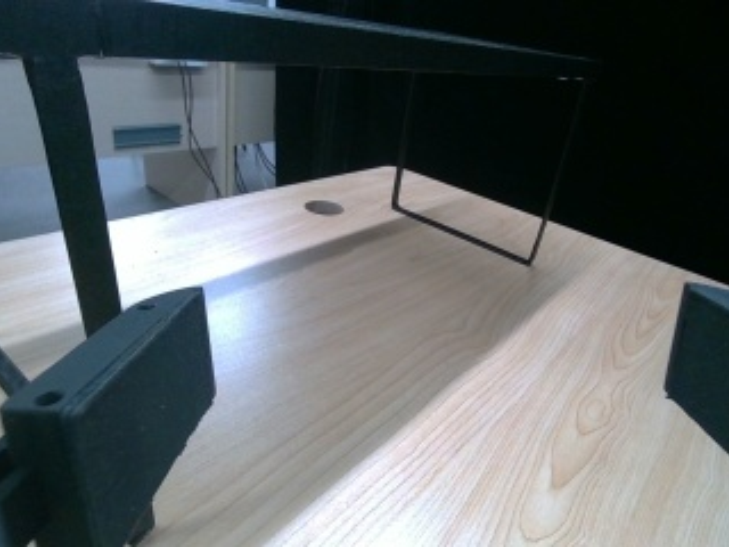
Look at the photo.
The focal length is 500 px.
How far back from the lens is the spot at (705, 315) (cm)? 8.5 cm
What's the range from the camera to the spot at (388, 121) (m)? 1.084 m
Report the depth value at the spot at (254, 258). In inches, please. 17.1 in
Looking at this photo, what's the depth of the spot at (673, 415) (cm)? 30.4 cm
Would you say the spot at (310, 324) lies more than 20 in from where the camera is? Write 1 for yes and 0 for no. 0
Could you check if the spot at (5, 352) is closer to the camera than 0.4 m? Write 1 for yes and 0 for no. 1
